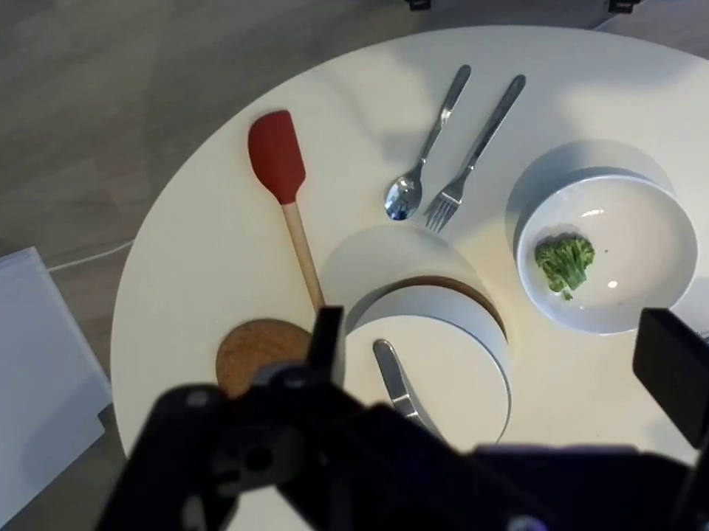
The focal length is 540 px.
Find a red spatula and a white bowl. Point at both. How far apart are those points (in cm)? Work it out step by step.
Red spatula: pixel (277, 155), depth ≈ 62.3 cm
White bowl: pixel (641, 287), depth ≈ 60.8 cm
Offset across the image ≈ 43.8 cm
Depth offset = 62.3 − 60.8 = 1.5 cm
Distance = √(offset across the image² + depth offset²) = √(43.8² + 1.5²) = 43.8 cm
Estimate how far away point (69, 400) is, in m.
1.676
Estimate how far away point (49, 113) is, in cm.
150.7
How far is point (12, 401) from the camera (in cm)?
149.5
